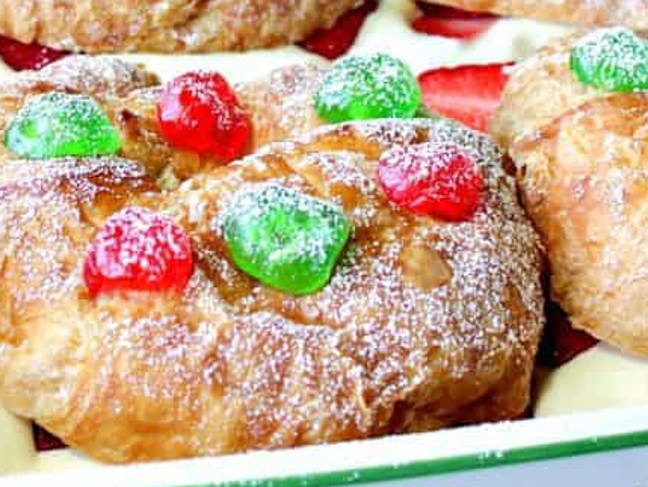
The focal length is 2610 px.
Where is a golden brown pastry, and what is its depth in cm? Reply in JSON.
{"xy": [233, 263], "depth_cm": 51.8}
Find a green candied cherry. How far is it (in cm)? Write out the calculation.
Pixel: (284, 236)
Endpoints: (222, 214), (340, 257)
Size in pixels = √((340 − 222)² + (257 − 214)²) = 126 px
Real size ≈ 2.5 cm
Depth = focal length × real size ÷ size in pixels = 2610 × 2.5 ÷ 126 = 51.8 cm
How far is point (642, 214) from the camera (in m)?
0.535
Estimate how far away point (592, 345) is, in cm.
54.0
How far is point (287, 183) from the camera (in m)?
0.532
